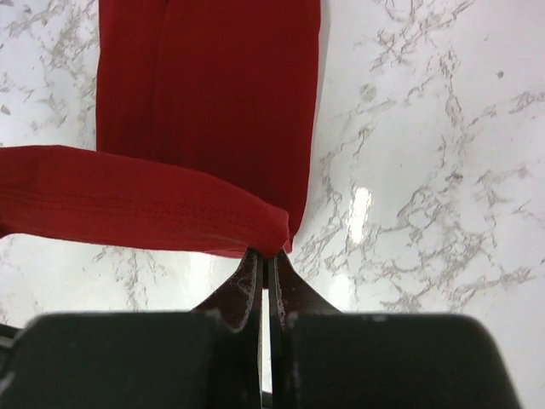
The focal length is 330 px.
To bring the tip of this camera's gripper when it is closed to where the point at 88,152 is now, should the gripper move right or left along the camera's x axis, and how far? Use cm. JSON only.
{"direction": "left", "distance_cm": 8.7}

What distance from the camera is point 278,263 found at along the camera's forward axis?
11.5 centimetres

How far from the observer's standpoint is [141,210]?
0.144m

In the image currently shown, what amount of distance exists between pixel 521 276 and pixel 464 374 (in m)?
0.304

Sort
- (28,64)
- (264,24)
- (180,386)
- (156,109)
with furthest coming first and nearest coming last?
1. (28,64)
2. (156,109)
3. (264,24)
4. (180,386)

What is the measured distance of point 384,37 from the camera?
25.3 centimetres

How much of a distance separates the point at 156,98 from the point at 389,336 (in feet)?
0.916

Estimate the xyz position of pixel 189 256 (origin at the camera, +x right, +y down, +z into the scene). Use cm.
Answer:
(-7.4, 4.6, 30.2)

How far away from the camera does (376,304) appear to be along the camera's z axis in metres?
0.286

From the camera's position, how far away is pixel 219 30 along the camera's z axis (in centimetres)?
25.5

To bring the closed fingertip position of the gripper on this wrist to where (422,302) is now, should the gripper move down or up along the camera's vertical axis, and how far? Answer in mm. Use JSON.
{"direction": "down", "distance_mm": 61}

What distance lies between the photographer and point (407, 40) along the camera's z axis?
25.1 cm

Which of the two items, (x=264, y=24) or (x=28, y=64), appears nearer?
(x=264, y=24)

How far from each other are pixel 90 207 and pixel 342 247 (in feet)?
0.650

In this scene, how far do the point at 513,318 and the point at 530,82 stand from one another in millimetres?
187

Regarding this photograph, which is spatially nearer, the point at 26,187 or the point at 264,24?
the point at 26,187

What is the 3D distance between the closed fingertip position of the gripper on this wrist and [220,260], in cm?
15.8

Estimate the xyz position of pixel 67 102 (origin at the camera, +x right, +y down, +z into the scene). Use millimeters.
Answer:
(-182, -92, 295)

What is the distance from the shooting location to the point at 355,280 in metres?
0.285

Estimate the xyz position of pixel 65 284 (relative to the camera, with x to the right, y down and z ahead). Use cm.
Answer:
(-20.2, 7.8, 32.4)

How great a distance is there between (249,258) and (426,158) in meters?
0.200

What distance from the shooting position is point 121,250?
310 mm

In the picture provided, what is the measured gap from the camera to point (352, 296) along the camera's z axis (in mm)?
288

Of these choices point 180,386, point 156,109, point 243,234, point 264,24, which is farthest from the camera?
point 156,109

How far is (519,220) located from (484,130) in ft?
0.252

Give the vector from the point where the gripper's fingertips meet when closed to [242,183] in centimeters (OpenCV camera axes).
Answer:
(-2.1, -3.8, 12.1)

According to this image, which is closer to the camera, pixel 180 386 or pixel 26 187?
pixel 180 386
